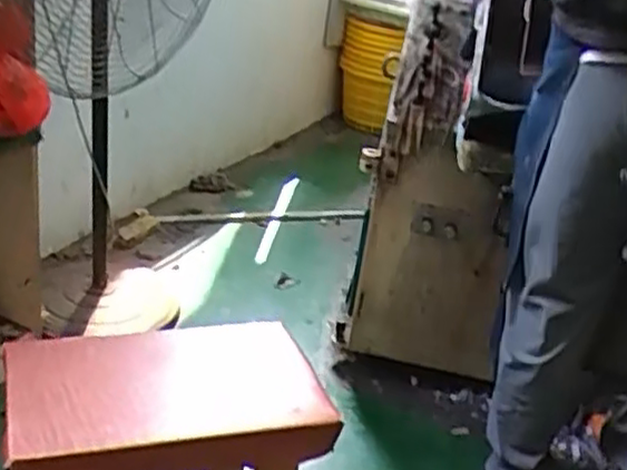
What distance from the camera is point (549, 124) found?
1.268 m

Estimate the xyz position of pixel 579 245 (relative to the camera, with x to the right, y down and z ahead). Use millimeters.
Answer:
(398, 16, 1160)

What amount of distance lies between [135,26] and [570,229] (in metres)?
1.081

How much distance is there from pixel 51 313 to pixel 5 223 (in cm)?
39.9

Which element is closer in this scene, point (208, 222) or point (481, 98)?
point (481, 98)

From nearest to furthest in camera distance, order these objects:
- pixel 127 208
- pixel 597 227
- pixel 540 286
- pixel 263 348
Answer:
pixel 263 348 → pixel 597 227 → pixel 540 286 → pixel 127 208

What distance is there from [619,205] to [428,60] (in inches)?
24.75

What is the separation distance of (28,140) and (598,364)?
120.4cm

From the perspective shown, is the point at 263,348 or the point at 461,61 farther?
the point at 461,61

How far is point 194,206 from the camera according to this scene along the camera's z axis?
284.3 centimetres

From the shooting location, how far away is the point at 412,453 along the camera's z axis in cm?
168.2

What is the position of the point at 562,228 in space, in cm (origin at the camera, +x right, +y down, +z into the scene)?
(37.6, -0.9, 116.7)

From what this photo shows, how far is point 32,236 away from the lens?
1701mm

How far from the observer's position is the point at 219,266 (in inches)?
103.29

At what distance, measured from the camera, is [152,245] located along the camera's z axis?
2.509m

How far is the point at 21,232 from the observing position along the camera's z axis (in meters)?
1.682

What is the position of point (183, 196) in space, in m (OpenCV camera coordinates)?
(-0.502, -0.147, 2.931)

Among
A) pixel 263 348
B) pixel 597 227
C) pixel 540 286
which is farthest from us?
pixel 540 286

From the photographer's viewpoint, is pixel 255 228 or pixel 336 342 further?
pixel 255 228

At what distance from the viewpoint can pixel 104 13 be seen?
5.538 ft

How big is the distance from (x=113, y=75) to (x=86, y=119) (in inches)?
4.82

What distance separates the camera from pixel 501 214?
1.648 metres

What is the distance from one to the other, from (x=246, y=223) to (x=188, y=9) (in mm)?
1006
